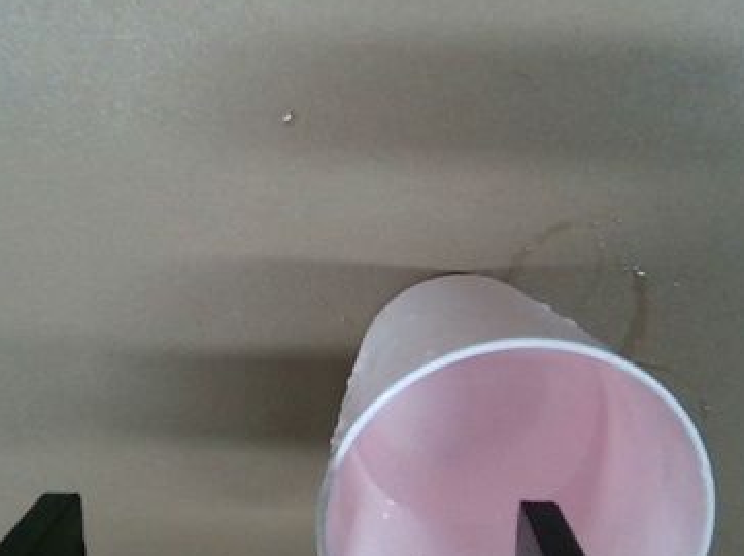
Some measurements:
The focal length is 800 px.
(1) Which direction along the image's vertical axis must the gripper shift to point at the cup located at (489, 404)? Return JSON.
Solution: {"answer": "up"}
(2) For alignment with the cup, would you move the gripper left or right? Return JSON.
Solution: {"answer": "right"}
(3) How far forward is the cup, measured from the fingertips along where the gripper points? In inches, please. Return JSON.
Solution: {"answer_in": 2.8}
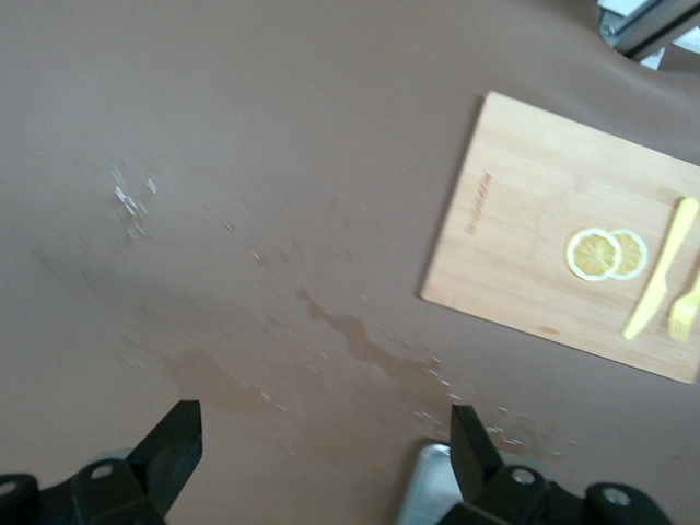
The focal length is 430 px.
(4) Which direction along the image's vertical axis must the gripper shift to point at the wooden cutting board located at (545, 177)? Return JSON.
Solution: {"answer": "up"}
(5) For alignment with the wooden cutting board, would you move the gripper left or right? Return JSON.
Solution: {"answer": "right"}
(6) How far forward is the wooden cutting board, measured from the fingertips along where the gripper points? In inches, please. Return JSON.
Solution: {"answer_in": 12.6}
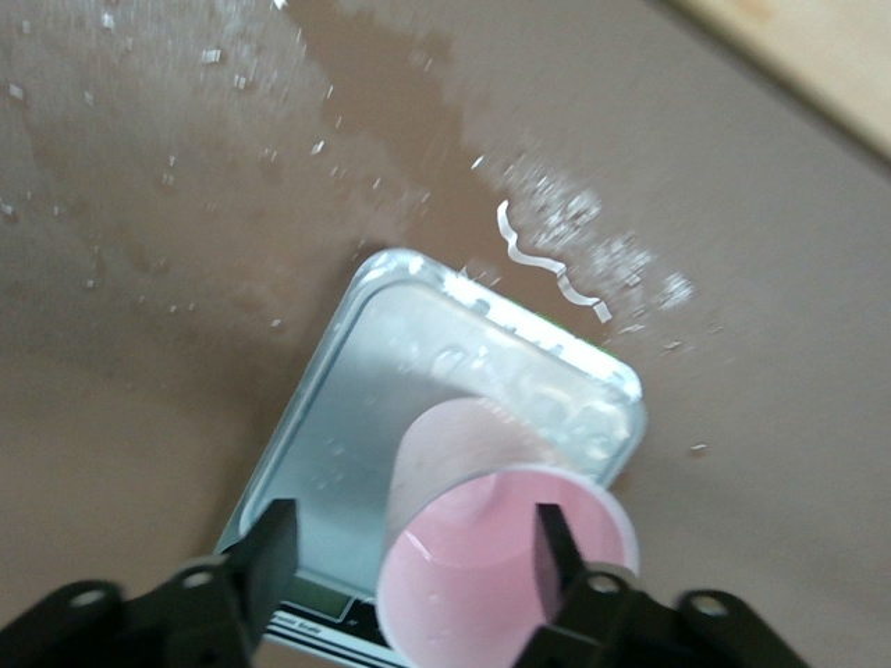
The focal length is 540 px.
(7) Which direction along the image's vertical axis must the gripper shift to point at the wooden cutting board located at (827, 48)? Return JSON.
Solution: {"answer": "up"}
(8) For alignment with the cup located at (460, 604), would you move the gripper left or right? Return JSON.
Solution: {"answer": "right"}
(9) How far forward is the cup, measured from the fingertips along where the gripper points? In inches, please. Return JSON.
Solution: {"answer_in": 0.7}
